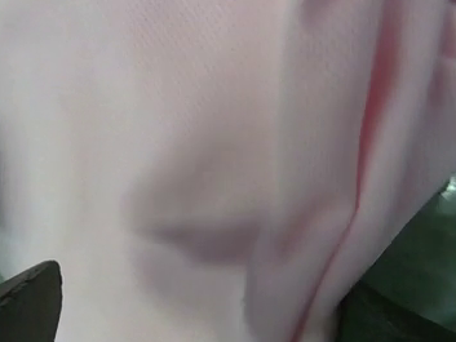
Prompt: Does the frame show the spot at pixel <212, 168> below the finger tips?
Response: no

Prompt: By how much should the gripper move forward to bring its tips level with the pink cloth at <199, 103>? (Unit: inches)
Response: 0.8 in

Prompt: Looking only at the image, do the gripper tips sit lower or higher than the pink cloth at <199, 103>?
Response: lower

